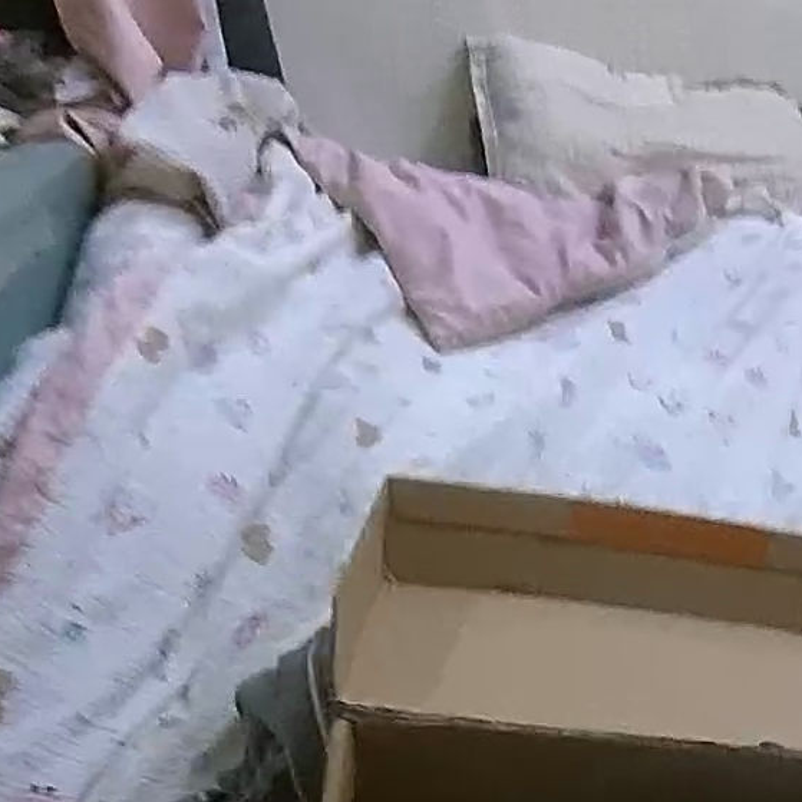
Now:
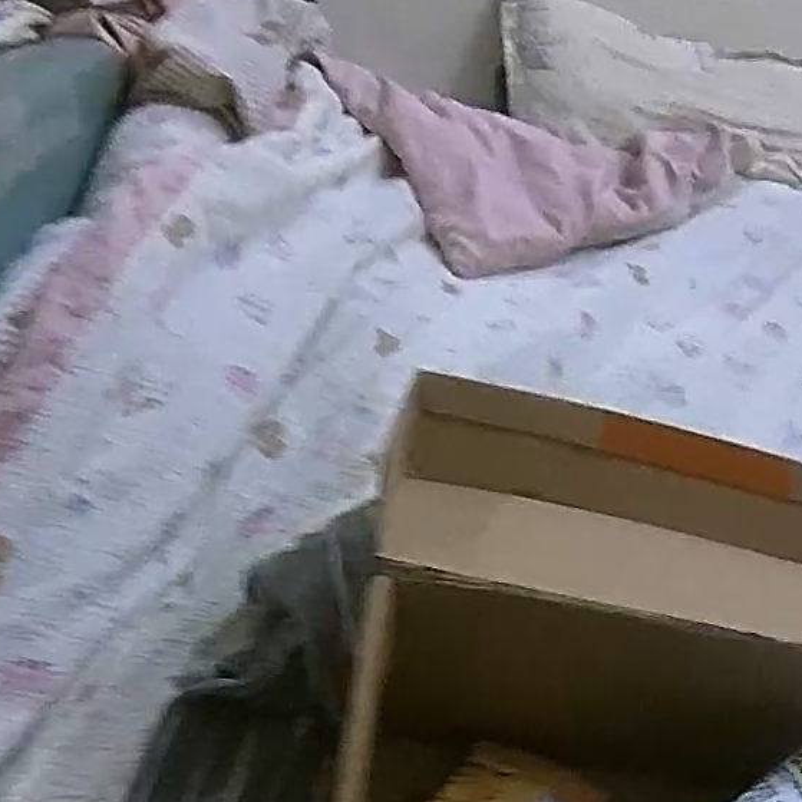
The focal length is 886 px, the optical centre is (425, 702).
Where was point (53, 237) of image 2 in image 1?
[34, 355]
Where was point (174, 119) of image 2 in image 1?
[146, 217]
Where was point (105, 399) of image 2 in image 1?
[91, 523]
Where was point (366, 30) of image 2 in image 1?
[341, 92]
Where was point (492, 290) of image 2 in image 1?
[473, 363]
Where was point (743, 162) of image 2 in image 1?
[717, 201]
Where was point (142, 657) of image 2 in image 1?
[146, 776]
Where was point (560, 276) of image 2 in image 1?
[540, 340]
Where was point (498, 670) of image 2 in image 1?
[466, 789]
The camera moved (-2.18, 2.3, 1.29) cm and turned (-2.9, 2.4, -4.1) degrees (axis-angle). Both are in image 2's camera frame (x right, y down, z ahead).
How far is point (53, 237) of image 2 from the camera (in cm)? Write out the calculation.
In image 1: (34, 355)
Lens distortion: too large to triangulate
Depth by eye ≈ 44.0 cm
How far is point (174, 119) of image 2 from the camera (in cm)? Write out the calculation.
In image 1: (146, 217)
Lens distortion: too large to triangulate
Depth by eye ≈ 56.9 cm
